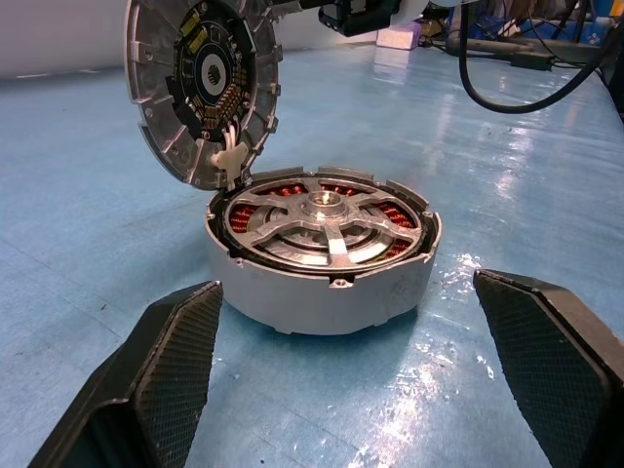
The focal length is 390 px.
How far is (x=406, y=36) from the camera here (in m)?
0.967

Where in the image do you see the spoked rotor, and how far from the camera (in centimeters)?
[328, 217], 14.7 centimeters

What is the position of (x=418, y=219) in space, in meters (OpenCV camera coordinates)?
(0.044, -0.008, 0.157)

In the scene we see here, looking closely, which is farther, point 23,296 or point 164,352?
point 23,296

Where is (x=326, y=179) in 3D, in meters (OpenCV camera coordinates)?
(0.007, -0.029, 0.190)

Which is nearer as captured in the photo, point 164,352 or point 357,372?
point 164,352

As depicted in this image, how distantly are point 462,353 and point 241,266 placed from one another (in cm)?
8.4

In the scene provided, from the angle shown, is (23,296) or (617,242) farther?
(617,242)

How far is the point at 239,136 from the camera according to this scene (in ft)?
0.564

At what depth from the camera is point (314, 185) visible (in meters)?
0.182

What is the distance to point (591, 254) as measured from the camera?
7.92 inches

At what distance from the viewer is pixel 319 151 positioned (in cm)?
31.1

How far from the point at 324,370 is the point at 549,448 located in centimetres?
6.9

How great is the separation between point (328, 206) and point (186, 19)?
0.083 metres

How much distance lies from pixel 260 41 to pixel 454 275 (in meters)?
0.138

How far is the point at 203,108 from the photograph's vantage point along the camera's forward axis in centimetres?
15.1

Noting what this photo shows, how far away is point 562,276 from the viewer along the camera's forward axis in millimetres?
182

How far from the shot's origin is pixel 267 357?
5.20 inches
